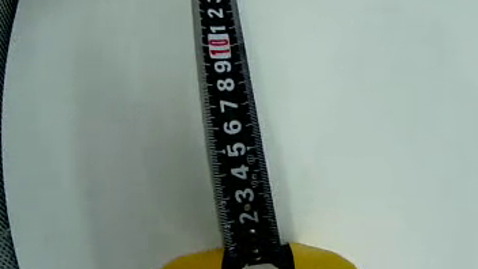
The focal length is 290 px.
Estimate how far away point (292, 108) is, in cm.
14.0
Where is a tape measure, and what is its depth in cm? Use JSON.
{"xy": [236, 159], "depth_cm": 12.3}
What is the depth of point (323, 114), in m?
0.138
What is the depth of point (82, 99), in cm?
14.9
